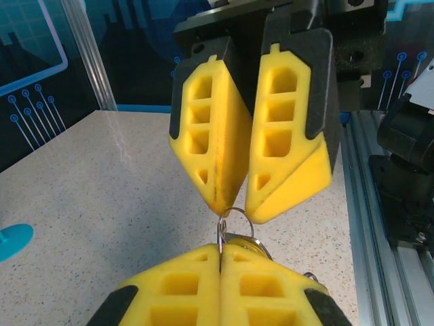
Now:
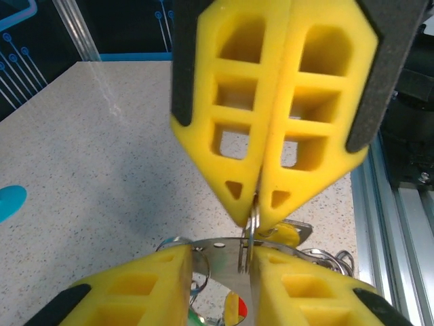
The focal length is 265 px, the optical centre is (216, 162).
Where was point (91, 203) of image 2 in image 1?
[95, 246]
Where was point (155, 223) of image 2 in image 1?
hidden
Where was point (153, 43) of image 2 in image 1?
[167, 98]
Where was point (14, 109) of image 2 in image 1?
[32, 150]
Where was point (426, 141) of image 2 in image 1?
[421, 202]
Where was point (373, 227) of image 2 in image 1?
[373, 286]
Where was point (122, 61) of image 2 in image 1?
[137, 112]
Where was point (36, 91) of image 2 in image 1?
[55, 135]
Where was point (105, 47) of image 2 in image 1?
[122, 99]
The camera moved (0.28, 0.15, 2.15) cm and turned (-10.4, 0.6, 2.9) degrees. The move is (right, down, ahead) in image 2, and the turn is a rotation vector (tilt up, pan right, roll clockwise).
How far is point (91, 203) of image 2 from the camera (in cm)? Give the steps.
In image 1: (95, 246)
Lens distortion: small
Without the rotation = (95, 246) rotated by (10.4, -0.6, -2.9) degrees = (100, 201)
Parallax in x = 100 − 91 = 9 px, too small to triangulate
Estimated depth ≈ 37.9 cm
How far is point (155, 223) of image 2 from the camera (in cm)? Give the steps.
In image 1: hidden, so can't triangulate
Estimated depth ≈ 34.1 cm
